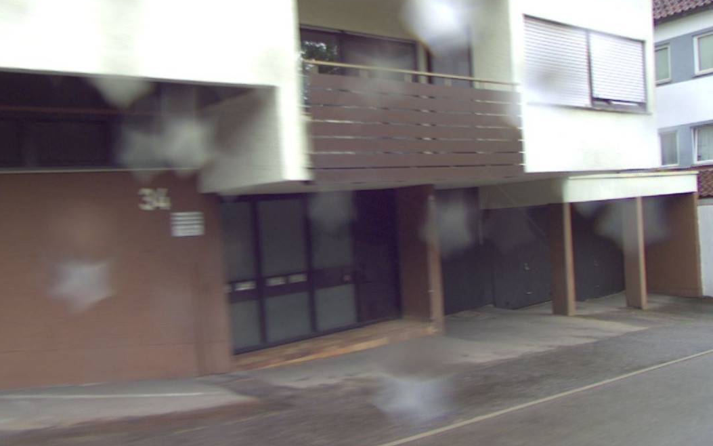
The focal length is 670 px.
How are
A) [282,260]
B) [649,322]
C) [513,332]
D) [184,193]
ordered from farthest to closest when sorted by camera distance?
1. [649,322]
2. [513,332]
3. [282,260]
4. [184,193]

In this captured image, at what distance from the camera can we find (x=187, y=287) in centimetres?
813

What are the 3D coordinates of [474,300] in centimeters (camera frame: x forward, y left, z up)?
(1561, -261, -169)

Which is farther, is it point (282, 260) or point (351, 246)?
point (351, 246)

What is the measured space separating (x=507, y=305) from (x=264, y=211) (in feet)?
27.7

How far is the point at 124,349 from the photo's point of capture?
749cm

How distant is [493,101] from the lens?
9559 mm

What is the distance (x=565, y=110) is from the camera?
36.4ft

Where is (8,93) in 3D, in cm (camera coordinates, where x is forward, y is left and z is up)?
(643, 351, 127)

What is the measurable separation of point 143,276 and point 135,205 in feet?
2.66

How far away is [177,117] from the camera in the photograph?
325 inches

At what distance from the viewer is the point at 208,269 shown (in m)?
8.39

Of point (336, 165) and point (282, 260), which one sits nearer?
point (336, 165)

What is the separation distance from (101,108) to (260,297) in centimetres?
361

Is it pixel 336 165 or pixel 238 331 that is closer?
pixel 336 165

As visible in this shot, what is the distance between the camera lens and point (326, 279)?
10656mm

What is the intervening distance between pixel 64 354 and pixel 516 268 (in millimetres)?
12046

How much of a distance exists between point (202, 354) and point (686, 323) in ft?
32.2

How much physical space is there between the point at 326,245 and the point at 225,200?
2003 mm

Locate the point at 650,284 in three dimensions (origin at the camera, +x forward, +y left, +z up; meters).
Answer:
(20.47, -8.23, -1.71)

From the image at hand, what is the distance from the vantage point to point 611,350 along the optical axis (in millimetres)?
10417

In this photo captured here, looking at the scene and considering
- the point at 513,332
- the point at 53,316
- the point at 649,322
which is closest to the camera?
the point at 53,316

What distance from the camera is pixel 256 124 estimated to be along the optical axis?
294 inches
